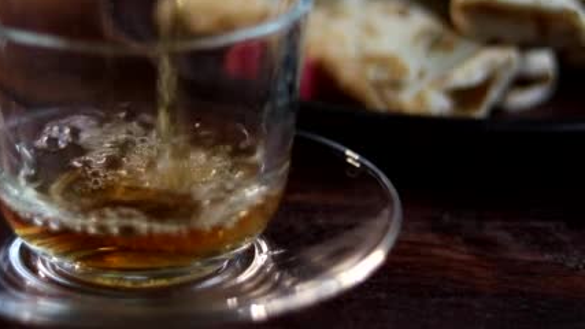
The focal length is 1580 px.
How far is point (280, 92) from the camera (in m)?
0.395
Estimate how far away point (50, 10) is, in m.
0.450
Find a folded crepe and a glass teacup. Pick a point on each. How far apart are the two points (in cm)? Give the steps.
Folded crepe: pixel (403, 56), depth ≈ 54.9 cm
Glass teacup: pixel (126, 106), depth ≈ 43.0 cm
Difference in the image plane ≈ 9.5 cm
Depth difference = 54.9 − 43.0 = 11.9 cm
Distance = √(difference in the image plane² + depth difference²) = √(9.5² + 11.9²) = 15.2 cm
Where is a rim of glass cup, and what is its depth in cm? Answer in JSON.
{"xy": [156, 45], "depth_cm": 36.0}
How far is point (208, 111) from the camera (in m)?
0.428
